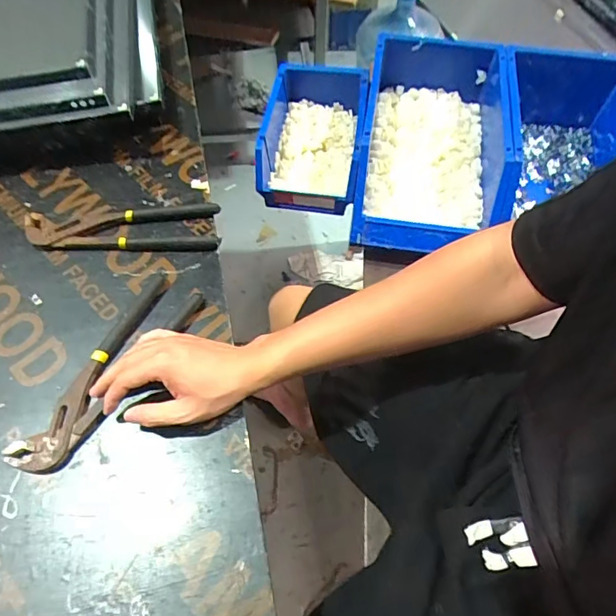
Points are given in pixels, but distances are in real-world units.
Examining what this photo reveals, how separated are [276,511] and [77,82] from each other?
929mm

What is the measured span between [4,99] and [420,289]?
2.014ft

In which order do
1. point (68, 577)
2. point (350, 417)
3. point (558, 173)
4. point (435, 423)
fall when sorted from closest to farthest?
1. point (68, 577)
2. point (435, 423)
3. point (350, 417)
4. point (558, 173)

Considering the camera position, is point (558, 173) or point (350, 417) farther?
point (558, 173)

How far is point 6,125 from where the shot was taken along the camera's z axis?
63.8 cm

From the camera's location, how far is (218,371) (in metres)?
0.450

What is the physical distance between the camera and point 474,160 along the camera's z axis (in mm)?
745

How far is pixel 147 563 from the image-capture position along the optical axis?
0.423 m

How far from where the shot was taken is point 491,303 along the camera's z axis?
40.4 centimetres

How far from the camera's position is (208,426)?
47.7 centimetres

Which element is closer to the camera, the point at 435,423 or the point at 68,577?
the point at 68,577

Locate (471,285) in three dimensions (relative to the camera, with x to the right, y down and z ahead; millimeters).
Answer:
(139, -19, 405)

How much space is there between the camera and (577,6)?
1.677 meters

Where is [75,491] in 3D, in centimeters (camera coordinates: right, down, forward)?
(-22.0, 17.3, 45.1)

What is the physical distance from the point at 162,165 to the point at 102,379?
325mm

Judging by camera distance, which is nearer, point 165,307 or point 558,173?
point 165,307

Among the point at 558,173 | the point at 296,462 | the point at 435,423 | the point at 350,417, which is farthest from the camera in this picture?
the point at 296,462

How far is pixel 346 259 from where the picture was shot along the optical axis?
4.528ft

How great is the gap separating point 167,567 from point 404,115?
2.390ft

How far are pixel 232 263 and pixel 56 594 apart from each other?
1.051 metres

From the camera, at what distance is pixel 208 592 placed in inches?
16.19

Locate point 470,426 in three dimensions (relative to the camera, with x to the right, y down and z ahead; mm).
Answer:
(167, 122, 493)

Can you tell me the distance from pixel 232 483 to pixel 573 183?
0.708m
